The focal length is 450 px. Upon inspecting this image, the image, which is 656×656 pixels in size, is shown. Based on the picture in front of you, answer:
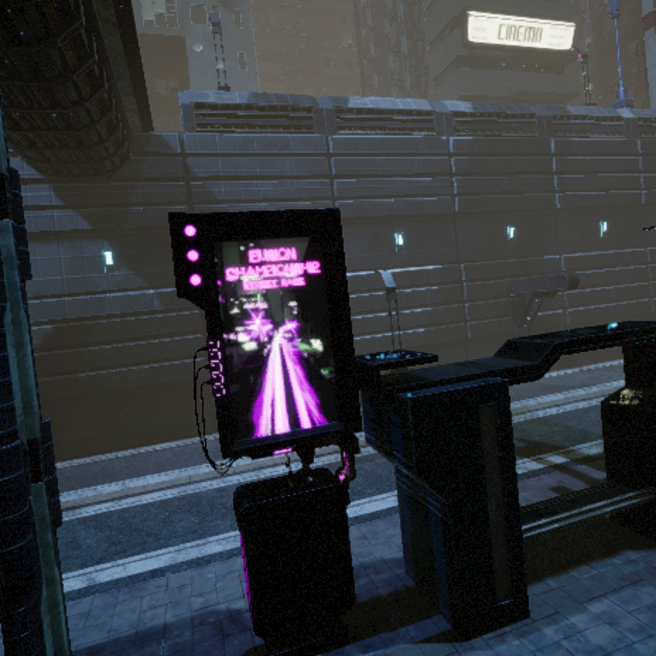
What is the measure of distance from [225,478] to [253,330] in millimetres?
8630

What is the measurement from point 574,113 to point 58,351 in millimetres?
27130

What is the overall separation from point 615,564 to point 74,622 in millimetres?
8897

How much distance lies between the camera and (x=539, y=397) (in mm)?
18416

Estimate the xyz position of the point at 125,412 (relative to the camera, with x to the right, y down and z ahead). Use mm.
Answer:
(-7695, 3174, 17355)

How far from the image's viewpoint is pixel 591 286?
23.8 metres

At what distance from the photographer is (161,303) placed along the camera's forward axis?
57.2 ft

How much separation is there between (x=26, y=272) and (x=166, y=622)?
5.74 m

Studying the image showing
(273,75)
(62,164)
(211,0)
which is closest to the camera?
(62,164)

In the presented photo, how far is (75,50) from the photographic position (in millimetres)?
9667

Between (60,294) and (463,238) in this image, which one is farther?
(463,238)

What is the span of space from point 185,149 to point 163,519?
13427 mm

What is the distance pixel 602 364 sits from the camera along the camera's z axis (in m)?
23.9

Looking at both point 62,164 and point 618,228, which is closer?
point 62,164

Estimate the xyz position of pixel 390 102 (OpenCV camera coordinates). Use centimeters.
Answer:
(297, -1063, 2098)

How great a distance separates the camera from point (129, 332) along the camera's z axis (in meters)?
17.1

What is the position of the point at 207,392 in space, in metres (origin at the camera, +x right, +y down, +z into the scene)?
(-4.83, 2.55, 18.23)

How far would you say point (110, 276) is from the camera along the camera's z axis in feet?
56.1

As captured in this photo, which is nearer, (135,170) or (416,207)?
(135,170)

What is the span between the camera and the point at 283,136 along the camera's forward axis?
18676mm

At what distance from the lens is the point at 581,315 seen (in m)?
23.6

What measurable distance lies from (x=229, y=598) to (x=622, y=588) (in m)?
6.18

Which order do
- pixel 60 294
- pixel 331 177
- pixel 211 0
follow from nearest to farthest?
pixel 60 294
pixel 331 177
pixel 211 0
